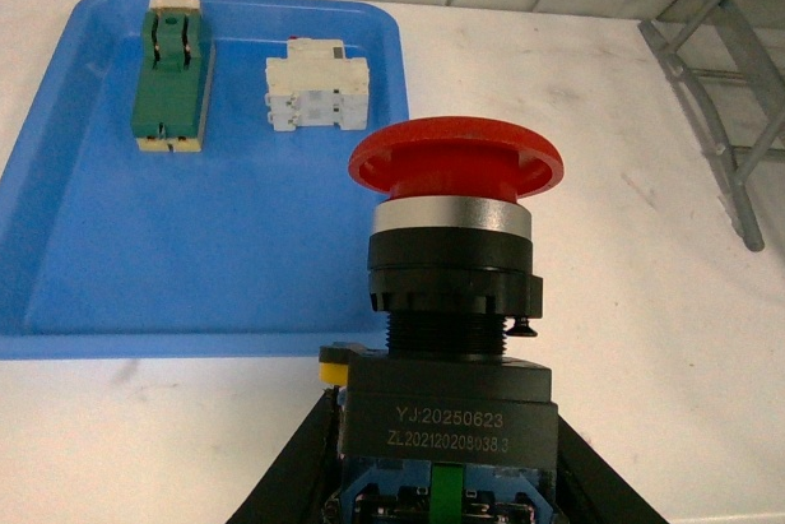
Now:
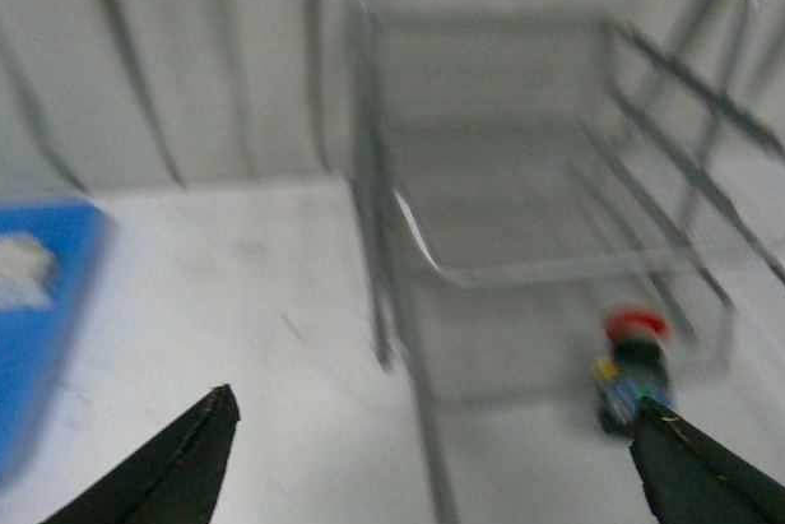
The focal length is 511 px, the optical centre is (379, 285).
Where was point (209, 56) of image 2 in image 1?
out of view
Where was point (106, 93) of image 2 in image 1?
out of view
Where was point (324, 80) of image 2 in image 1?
out of view
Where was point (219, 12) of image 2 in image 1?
out of view
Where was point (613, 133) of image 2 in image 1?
out of view
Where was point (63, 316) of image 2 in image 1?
[58, 100]
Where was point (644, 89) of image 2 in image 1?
out of view
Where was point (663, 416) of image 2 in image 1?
on the gripper
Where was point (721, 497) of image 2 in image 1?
on the gripper
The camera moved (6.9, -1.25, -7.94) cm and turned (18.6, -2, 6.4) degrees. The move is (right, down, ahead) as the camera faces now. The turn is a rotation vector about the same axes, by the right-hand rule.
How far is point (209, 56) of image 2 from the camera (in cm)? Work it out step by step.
Match in image 1: out of view, so can't triangulate
Depth ≈ 47.6 cm
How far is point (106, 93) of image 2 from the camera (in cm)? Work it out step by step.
Match in image 1: out of view, so can't triangulate
Depth ≈ 48.6 cm
